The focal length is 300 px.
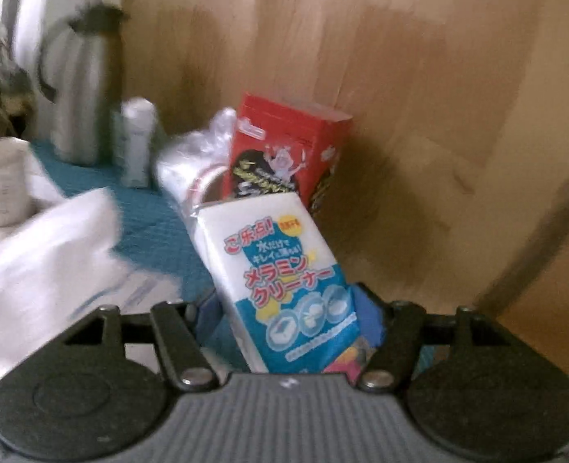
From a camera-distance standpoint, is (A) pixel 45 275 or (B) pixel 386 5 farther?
(B) pixel 386 5

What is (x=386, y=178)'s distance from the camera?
0.33m

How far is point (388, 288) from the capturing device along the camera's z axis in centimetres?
37.9

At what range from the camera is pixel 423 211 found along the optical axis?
12.66 inches

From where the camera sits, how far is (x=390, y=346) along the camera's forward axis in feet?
0.23

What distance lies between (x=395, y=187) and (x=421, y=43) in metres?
0.16

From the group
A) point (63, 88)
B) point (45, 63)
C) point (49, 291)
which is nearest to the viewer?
point (49, 291)

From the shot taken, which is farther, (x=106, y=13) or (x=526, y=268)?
(x=106, y=13)

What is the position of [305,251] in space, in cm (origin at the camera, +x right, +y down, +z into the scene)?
(1.0, 0.9, 14.1)

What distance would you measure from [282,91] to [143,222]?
24.0 cm

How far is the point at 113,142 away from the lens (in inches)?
16.69

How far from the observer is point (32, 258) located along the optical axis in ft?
0.48

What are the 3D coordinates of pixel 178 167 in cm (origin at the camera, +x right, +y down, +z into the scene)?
(-14.1, -8.4, 38.4)

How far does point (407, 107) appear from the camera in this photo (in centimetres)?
28.5

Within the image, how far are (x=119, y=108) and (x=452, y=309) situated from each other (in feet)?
1.84

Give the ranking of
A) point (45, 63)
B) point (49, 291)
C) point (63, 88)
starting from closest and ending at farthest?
point (49, 291)
point (45, 63)
point (63, 88)

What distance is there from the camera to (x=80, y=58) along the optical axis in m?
0.34

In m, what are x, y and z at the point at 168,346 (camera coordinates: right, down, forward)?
(-0.029, 0.029, 0.068)

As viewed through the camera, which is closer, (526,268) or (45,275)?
(45,275)

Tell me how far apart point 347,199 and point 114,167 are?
36.8 centimetres

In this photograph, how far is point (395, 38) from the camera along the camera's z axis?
259 millimetres

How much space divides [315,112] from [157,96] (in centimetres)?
34.9
